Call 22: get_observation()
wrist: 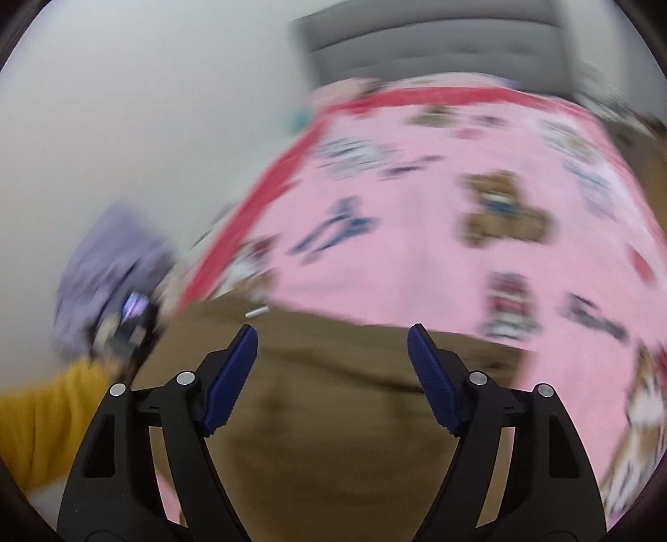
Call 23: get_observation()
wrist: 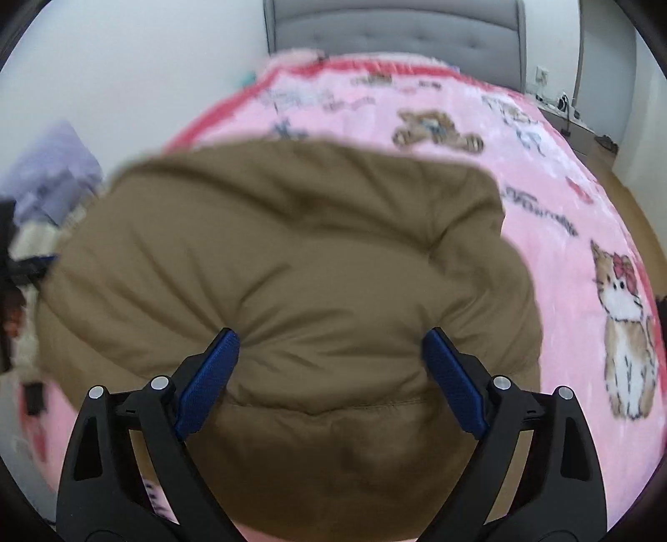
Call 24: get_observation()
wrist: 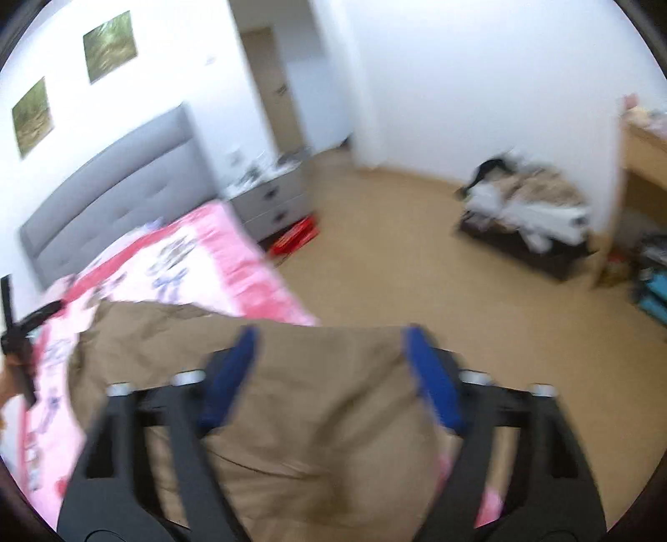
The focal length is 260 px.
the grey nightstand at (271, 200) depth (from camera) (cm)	145.2
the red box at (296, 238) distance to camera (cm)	149.0
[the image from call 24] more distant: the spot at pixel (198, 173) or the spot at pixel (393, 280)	spot at pixel (198, 173)
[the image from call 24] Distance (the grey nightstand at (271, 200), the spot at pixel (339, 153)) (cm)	204.6
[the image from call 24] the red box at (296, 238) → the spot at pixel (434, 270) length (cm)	79.3
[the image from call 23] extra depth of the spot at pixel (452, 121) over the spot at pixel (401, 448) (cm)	39.1
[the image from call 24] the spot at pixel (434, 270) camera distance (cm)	111.8
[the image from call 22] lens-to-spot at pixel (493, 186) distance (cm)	44.3
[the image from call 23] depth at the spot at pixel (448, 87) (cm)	66.7
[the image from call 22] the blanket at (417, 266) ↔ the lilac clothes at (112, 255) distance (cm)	76.3
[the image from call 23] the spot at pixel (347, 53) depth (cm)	107.9
